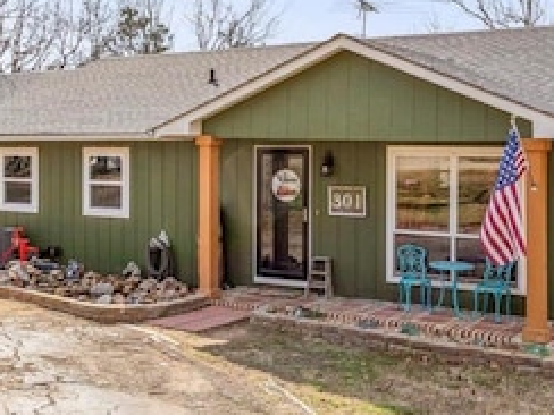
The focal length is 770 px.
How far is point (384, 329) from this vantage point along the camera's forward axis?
8784mm

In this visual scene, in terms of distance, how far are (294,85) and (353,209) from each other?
192cm

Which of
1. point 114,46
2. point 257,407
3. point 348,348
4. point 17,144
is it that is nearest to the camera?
point 257,407

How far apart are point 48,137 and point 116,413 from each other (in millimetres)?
7318

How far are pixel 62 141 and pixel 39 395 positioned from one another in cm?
696

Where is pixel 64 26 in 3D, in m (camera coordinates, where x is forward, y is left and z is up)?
(30.17, 8.64, 7.38)

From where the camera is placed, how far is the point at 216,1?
30.6 metres

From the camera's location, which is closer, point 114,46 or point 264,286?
point 264,286

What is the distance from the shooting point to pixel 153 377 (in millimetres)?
7080

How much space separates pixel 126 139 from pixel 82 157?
1246mm

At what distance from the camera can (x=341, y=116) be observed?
30.8 feet

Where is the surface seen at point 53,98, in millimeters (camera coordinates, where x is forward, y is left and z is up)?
(14444, 4333, 2112)

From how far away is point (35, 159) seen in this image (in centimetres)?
1297

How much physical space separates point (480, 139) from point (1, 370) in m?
5.49

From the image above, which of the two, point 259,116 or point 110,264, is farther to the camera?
point 110,264

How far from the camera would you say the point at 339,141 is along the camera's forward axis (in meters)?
10.1

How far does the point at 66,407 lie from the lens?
19.7 ft

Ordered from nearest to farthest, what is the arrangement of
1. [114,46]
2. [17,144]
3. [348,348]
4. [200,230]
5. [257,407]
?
[257,407] → [348,348] → [200,230] → [17,144] → [114,46]

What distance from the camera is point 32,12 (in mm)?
28446

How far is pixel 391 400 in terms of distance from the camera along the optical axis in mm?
6790

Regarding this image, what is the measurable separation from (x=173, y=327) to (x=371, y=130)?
132 inches

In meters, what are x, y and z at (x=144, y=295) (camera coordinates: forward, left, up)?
(10.33, 1.80, -1.18)
